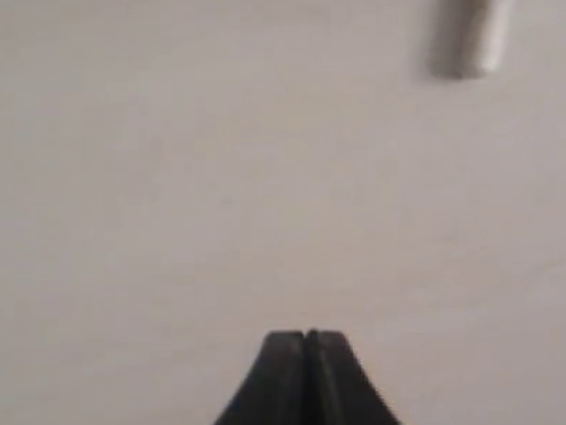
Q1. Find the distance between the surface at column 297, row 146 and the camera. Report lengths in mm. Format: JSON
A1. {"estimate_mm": 277}

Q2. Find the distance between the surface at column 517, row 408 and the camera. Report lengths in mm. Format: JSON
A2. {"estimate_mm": 299}

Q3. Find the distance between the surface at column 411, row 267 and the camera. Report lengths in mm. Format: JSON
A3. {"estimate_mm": 287}

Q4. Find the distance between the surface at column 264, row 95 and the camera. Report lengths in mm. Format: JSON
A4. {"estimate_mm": 273}

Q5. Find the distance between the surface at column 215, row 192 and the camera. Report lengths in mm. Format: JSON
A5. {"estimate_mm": 278}

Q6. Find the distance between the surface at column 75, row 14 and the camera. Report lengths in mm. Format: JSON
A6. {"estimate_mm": 265}

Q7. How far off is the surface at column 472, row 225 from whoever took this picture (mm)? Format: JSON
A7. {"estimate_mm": 286}

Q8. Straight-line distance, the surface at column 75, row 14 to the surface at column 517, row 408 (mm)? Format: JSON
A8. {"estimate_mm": 242}

